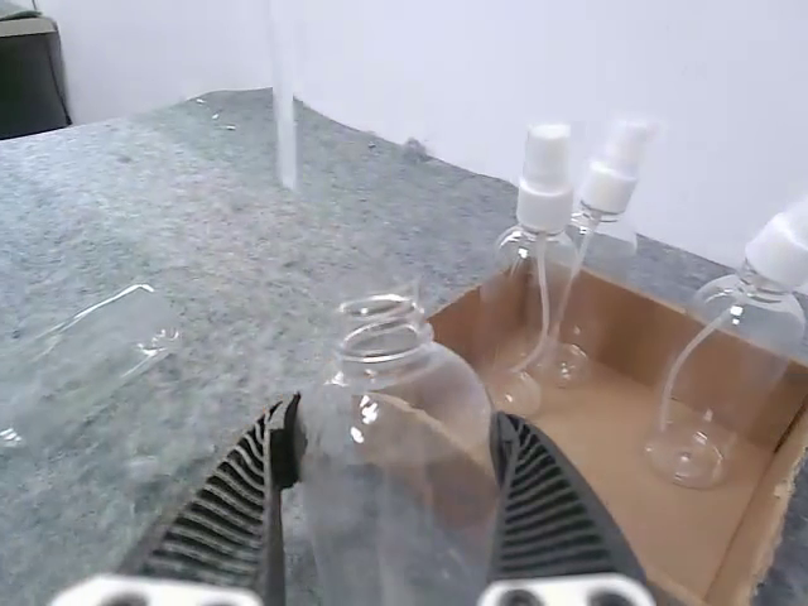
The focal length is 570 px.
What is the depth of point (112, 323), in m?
0.337
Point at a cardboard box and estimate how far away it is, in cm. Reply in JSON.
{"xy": [702, 543], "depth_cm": 24.4}
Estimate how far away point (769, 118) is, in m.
0.397
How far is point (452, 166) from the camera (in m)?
0.574
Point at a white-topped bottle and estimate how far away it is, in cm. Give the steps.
Location: (534, 255)
Edge pixels: (495, 256), (571, 275)
Size in pixels = sqrt((571 - 495)^2 + (275 - 256)^2) = 78 px
True size: about 3.6 cm
Distance = focal length * true size / size in pixels = 570 * 3.6 / 78 = 26.3 cm
